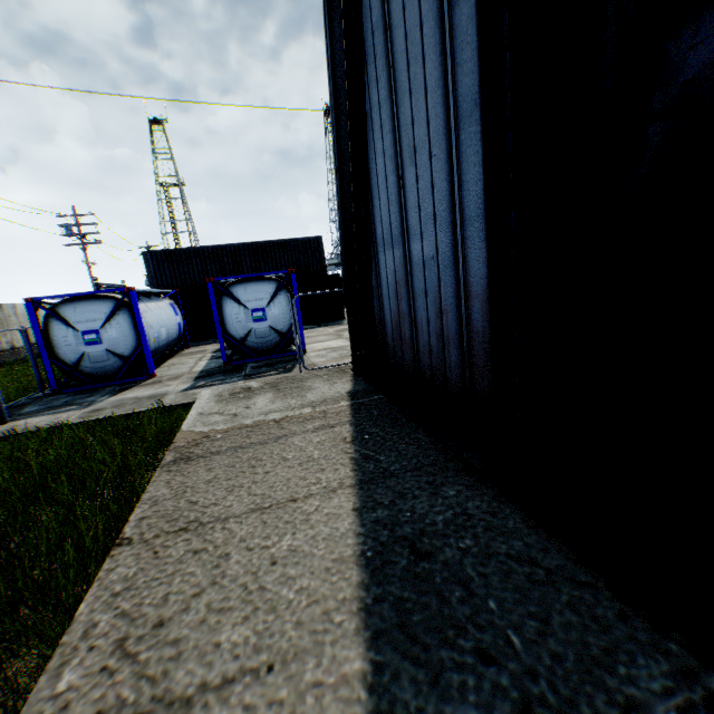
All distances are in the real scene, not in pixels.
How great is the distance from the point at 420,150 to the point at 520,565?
4.04 m

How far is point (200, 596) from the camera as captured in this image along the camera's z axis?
7.38 ft

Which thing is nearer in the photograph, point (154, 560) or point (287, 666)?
point (287, 666)

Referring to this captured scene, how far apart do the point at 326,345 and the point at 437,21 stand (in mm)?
11424

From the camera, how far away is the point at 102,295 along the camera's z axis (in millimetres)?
11414

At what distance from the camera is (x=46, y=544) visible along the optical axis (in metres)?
3.29

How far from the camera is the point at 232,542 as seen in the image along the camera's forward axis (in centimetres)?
270

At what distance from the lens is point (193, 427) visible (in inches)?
208

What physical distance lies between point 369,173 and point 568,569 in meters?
5.53

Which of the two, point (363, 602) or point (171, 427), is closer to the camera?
point (363, 602)

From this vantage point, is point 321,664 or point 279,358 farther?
point 279,358

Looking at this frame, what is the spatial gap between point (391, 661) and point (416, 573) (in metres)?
0.54

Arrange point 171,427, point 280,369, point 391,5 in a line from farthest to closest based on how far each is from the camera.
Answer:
point 280,369, point 171,427, point 391,5

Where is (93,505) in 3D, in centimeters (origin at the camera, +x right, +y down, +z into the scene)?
(-312, 176, 422)

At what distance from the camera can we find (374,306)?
257 inches

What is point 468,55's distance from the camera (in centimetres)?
299

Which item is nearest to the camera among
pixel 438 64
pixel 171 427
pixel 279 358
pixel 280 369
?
pixel 438 64

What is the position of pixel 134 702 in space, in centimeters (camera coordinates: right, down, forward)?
(-105, 163, 169)

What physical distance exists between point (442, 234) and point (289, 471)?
2.98 m

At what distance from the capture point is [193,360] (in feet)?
47.2

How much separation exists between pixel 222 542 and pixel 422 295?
342 centimetres

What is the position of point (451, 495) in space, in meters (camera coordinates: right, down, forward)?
(0.78, 1.15, 2.95)

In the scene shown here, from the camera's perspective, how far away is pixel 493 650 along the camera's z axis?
172 cm
